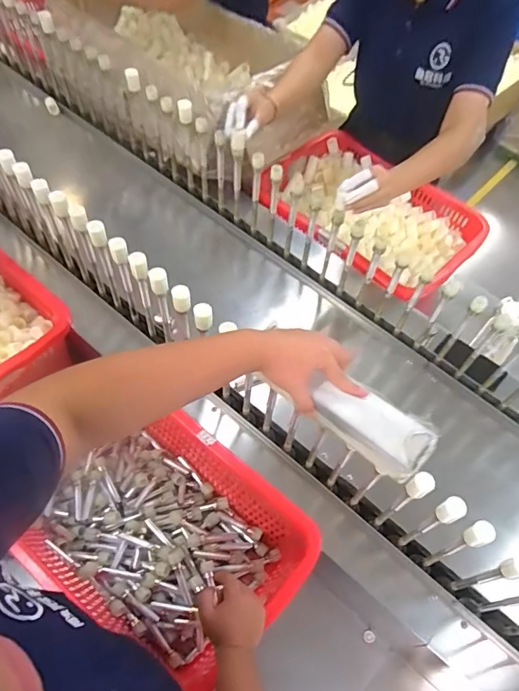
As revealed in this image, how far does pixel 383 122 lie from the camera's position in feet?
3.835

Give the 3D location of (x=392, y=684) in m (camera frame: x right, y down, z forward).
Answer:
(0.237, 0.604, 0.693)

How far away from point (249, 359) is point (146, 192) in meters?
0.781

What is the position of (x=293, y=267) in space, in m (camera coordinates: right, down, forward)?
(0.074, -0.148, 1.032)

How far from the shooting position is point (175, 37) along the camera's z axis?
136.6cm

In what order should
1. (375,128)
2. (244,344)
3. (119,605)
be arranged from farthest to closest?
(375,128)
(119,605)
(244,344)

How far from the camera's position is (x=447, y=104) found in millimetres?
1024

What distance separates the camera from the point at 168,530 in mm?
783

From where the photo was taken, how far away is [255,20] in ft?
4.165

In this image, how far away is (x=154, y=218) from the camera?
1.172 m

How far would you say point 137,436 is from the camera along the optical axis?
0.901 meters

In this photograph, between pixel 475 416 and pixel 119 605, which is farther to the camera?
pixel 475 416

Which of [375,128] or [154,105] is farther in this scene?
[375,128]

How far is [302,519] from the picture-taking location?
2.255ft

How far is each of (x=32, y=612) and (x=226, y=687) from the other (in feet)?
1.109

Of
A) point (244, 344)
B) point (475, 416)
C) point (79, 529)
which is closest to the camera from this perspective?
point (244, 344)

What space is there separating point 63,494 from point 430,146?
95.0 cm

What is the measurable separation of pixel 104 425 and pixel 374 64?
1.030 m

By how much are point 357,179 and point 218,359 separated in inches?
19.14

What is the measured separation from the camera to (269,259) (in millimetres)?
1047

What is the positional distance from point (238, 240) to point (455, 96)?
1.669 feet

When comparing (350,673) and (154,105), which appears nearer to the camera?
(350,673)

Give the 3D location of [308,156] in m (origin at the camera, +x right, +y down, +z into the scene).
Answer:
(0.125, -0.447, 1.254)
